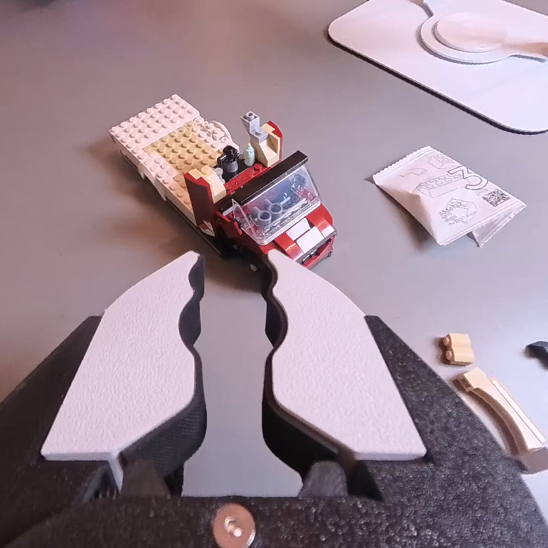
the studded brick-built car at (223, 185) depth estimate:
20.3 cm
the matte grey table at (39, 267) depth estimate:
22.6 cm
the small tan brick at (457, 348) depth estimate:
20.5 cm
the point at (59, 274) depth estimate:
22.4 cm
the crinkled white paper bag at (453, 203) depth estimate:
24.6 cm
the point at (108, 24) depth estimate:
38.3 cm
